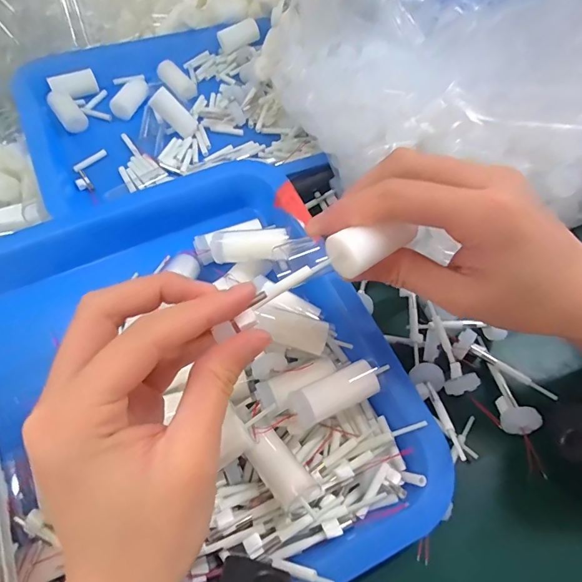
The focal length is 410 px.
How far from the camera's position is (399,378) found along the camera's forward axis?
9.20 inches

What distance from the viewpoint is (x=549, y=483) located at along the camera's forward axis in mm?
228

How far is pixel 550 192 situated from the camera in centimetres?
27.1

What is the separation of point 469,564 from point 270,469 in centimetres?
12.2

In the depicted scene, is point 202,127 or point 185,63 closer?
point 202,127

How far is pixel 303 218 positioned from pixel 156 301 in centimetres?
14.7

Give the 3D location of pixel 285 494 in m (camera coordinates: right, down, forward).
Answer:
(-0.003, 0.100, 0.202)

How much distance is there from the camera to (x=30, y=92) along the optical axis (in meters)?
0.361

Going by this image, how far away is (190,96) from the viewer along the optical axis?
0.395 metres

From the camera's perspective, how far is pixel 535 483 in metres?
0.230

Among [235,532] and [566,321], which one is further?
[235,532]

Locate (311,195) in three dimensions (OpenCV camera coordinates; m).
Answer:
(0.018, -0.083, 0.359)

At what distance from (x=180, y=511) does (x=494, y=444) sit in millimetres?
190

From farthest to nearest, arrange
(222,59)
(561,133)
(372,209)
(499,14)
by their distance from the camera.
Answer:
1. (222,59)
2. (499,14)
3. (561,133)
4. (372,209)

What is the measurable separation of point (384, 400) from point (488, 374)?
0.076 meters

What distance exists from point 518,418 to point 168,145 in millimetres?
334

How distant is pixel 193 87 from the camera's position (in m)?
0.398

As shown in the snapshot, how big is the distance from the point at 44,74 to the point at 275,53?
0.212 m

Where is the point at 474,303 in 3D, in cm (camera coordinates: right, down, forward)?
(8.1, 0.6, 18.3)

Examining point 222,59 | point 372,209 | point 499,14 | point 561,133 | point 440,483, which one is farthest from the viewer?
point 222,59

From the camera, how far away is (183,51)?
0.430 meters

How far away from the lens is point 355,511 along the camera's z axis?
215 millimetres
